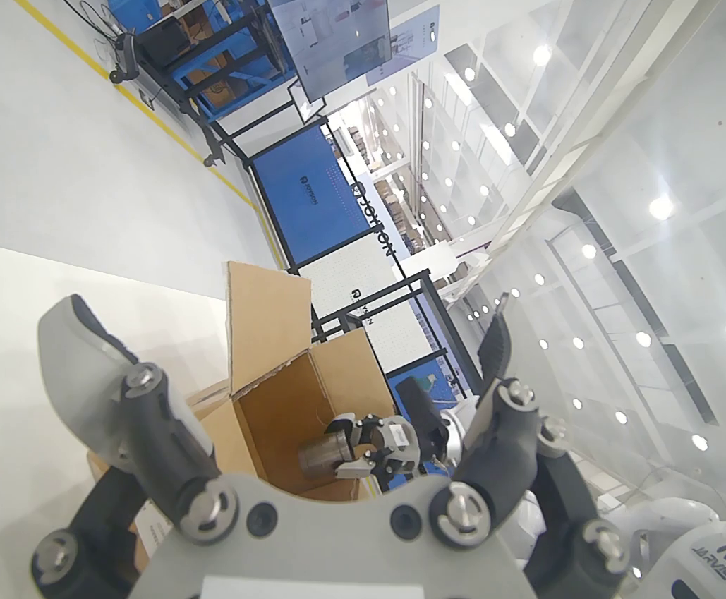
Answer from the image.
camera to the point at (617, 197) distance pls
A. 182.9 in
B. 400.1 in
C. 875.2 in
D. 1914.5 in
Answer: A
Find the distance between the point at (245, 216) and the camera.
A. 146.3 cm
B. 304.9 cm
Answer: B
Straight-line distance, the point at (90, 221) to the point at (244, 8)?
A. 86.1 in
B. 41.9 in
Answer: A
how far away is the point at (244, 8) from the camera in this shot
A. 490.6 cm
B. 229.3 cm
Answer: B
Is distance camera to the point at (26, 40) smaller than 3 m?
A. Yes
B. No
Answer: A
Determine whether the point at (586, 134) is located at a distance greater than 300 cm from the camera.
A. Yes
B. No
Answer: A
